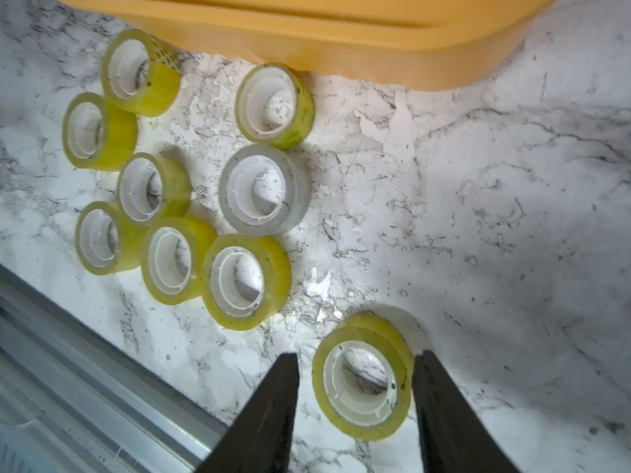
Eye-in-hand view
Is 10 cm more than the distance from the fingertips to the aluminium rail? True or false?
False
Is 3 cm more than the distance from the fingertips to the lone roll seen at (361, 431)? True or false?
False
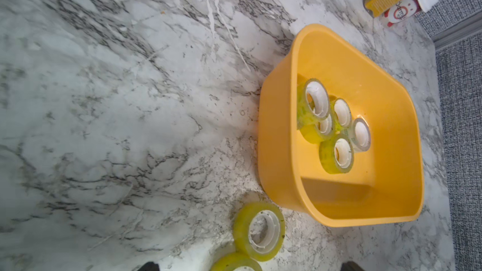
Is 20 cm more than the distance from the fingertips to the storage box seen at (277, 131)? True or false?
True
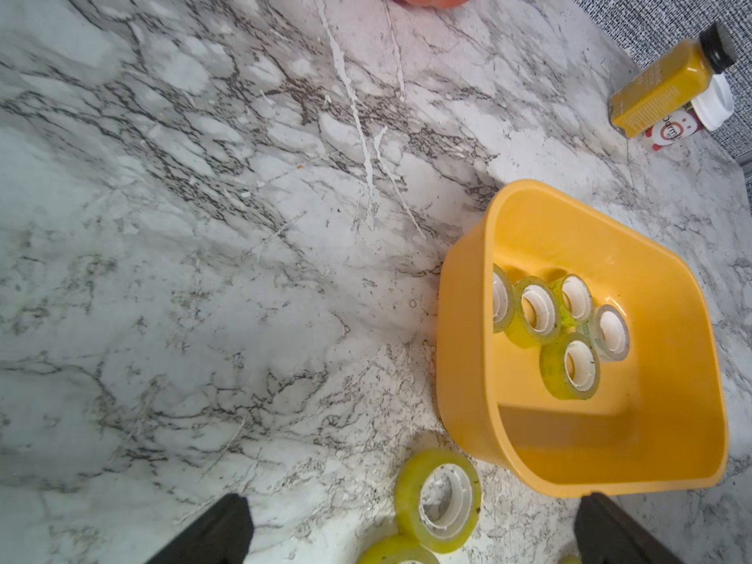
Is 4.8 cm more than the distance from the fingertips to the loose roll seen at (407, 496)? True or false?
False
